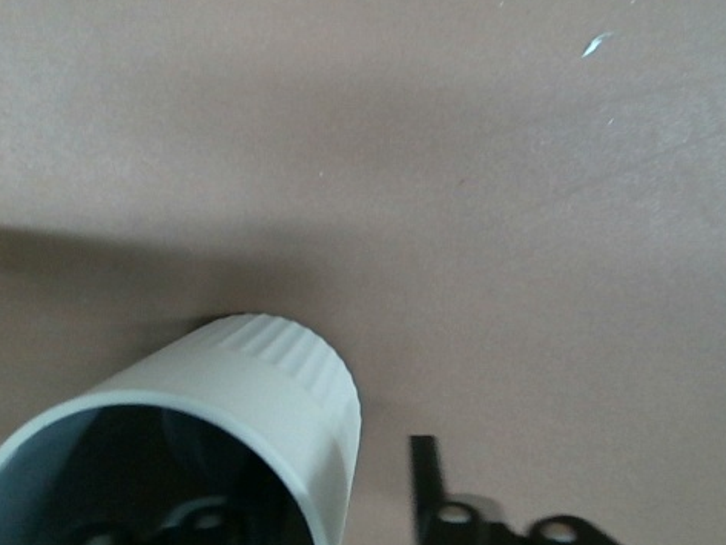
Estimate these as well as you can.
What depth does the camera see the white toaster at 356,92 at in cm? white toaster not visible
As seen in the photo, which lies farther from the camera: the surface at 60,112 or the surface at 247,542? the surface at 60,112
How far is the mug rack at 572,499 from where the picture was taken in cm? no mug rack in this image
